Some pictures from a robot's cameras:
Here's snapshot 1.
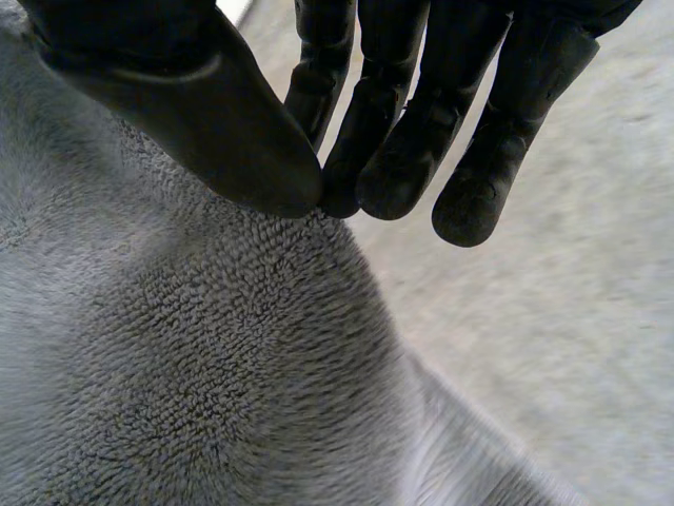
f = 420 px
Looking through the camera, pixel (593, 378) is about 23.5 inches away.
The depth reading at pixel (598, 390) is 23.4 inches.
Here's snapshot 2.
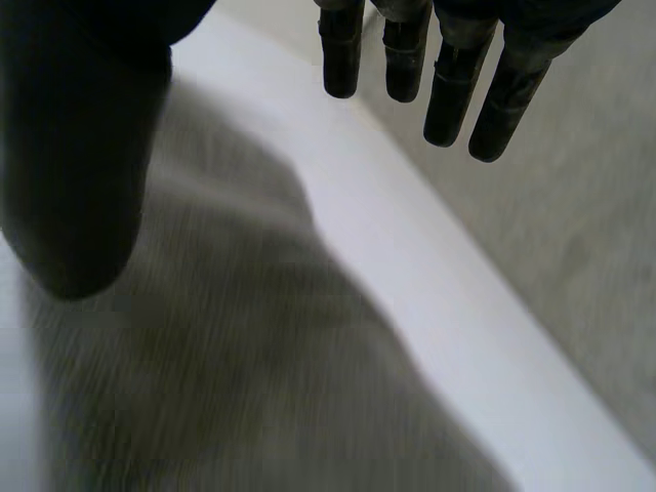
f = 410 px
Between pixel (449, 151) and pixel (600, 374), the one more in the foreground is pixel (600, 374).
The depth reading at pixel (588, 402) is 20.2 inches.
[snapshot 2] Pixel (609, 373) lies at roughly 20.9 inches from the camera.
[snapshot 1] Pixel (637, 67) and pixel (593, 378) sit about 17.5 inches from each other.
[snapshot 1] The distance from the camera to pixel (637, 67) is 22.6 inches.
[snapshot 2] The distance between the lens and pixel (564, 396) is 18.8 inches.
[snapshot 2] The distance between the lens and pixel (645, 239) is 20.2 inches.
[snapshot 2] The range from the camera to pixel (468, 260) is 23.1 inches.
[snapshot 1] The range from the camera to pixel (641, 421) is 22.4 inches.
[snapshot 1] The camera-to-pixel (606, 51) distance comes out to 23.2 inches.
